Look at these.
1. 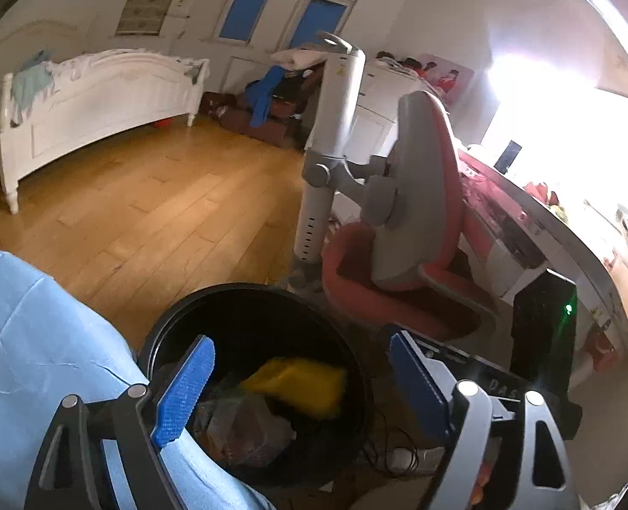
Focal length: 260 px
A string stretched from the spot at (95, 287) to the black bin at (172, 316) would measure 0.682 m.
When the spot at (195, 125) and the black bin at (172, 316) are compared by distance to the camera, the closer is the black bin at (172, 316).
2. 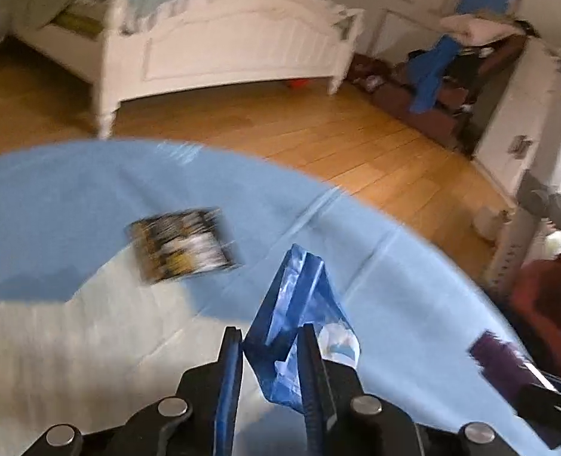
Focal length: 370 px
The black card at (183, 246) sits 0.241 m from the camera.
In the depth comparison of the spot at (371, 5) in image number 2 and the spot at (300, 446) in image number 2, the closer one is the spot at (300, 446) in image number 2.
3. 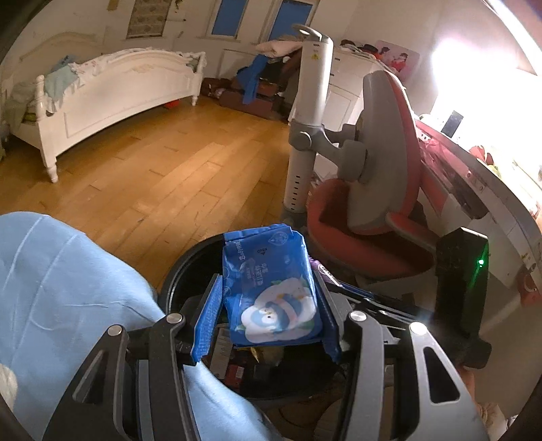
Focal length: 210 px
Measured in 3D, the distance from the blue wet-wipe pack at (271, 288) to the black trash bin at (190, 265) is 0.224 m.
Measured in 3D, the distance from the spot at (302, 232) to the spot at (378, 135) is 0.388 m.
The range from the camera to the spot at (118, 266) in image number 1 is 0.753 m.
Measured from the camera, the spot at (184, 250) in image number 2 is 0.238 m away.
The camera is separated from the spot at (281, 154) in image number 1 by 2.256 m.
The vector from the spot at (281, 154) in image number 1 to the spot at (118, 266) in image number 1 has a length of 1.827 m.
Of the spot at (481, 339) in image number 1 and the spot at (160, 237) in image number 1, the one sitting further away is the spot at (160, 237) in image number 1.
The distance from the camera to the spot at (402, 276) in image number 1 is 0.467 m.
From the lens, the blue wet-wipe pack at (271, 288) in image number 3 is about 0.105 m away.
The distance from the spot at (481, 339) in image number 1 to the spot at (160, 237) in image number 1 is 1.127 m.
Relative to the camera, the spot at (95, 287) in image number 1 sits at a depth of 0.647 m.
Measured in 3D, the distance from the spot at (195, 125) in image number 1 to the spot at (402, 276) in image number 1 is 2.528 m.
